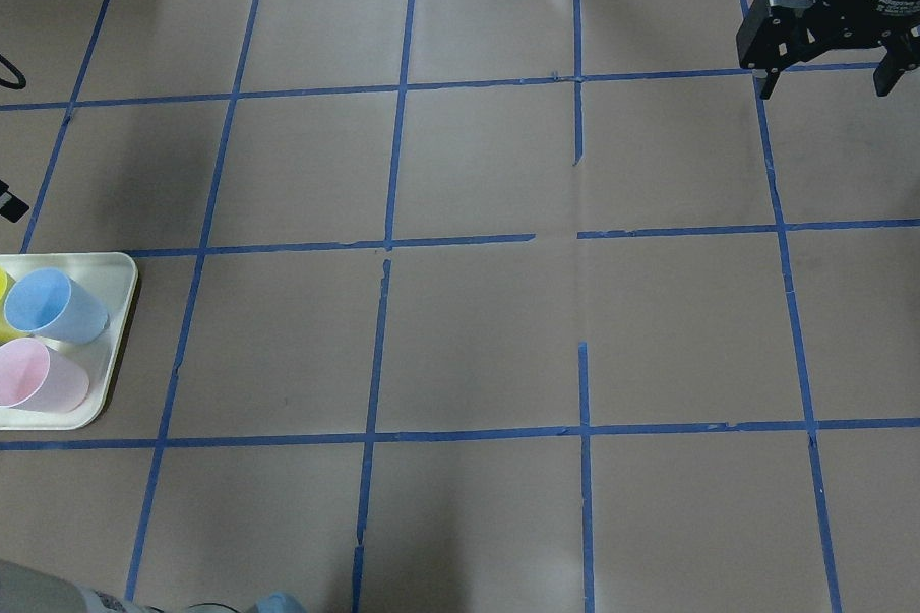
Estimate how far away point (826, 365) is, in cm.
80.0
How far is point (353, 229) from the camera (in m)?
0.903
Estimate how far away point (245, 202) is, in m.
0.932
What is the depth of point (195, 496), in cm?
77.5
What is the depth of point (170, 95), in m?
1.013
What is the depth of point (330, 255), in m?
0.891
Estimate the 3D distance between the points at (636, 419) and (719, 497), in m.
0.117
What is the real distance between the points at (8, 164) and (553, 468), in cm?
86.3
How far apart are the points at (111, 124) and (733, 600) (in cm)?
100.0
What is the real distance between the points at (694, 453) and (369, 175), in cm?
53.9
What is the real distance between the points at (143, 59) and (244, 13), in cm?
15.8
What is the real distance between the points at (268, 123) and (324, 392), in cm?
39.9
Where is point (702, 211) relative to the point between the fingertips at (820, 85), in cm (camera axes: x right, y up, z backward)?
-2.9, -8.3, -32.9
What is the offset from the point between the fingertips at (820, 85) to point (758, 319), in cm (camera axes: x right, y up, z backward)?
2.5, -21.2, -27.1
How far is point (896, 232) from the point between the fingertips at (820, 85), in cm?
38.2
